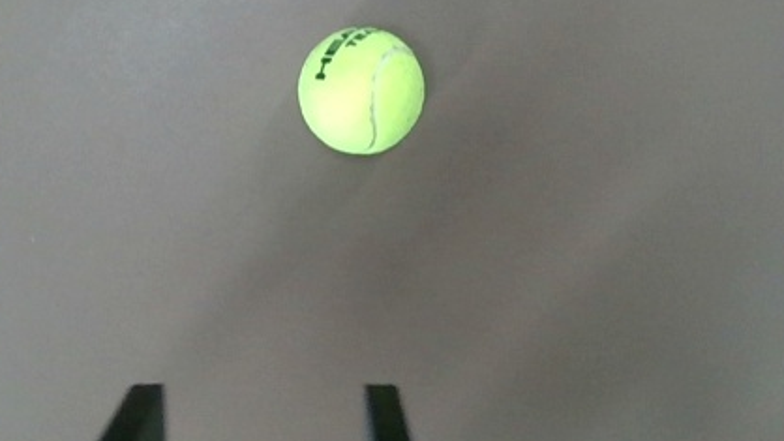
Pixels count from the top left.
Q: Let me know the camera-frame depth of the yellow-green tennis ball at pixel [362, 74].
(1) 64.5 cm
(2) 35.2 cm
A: 2
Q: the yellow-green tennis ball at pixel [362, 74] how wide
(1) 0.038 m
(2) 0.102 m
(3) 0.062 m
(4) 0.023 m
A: 3
